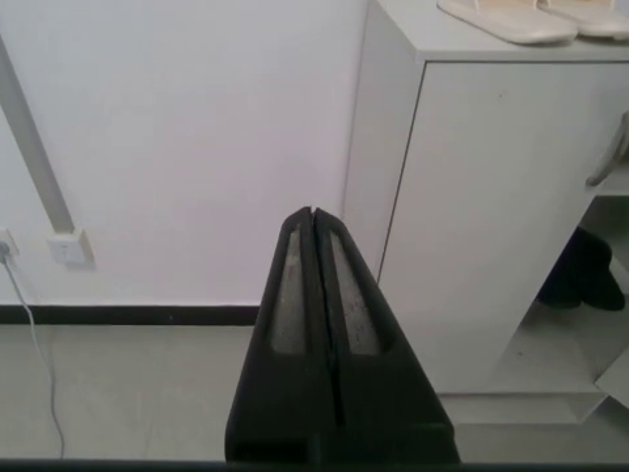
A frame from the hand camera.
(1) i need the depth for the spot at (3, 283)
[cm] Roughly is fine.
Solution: 103
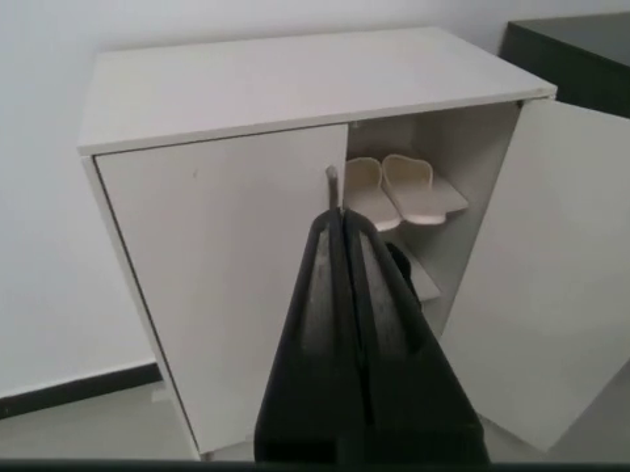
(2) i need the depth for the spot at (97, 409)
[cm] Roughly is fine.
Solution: 106
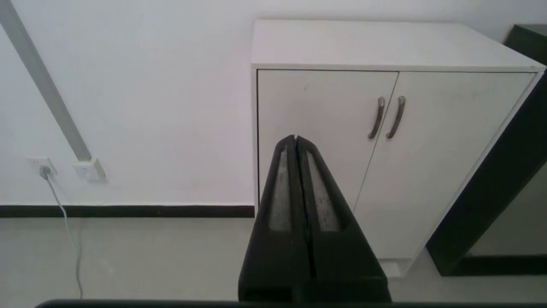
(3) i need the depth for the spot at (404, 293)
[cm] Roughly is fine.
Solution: 107
